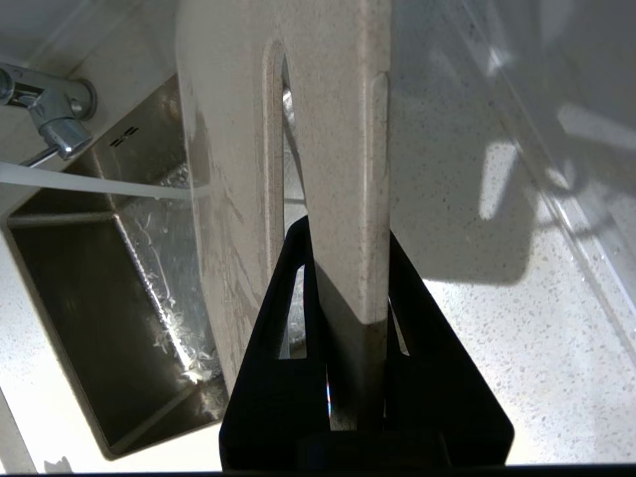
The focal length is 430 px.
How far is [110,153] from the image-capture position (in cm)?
62.0

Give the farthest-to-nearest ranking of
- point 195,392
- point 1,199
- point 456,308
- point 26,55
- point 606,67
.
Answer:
point 195,392 > point 1,199 > point 26,55 > point 456,308 > point 606,67

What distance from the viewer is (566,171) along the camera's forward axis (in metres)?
0.381

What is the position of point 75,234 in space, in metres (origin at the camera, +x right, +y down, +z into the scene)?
(-0.442, -0.008, 0.753)

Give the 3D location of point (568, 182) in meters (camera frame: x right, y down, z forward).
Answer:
(0.218, -0.049, 0.382)

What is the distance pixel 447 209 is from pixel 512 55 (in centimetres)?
14.8

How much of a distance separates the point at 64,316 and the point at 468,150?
647 millimetres

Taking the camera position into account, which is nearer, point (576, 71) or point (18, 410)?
point (576, 71)

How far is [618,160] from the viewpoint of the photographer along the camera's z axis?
36.6 cm

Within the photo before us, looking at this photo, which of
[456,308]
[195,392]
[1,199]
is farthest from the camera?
[195,392]

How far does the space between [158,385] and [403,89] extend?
64.7 centimetres

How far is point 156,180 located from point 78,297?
24.0cm

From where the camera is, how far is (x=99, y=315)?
2.369 feet

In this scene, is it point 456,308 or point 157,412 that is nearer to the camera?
point 456,308

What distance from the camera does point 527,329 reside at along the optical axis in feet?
1.346

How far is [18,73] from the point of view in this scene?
1.551 feet

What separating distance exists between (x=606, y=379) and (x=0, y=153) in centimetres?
86.4

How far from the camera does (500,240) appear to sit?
410 mm

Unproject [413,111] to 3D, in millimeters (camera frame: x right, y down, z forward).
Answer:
(93, -126, 428)

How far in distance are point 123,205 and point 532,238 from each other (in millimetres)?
718

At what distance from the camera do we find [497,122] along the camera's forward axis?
399 millimetres

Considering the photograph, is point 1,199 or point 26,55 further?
point 1,199

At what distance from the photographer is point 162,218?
2.613ft
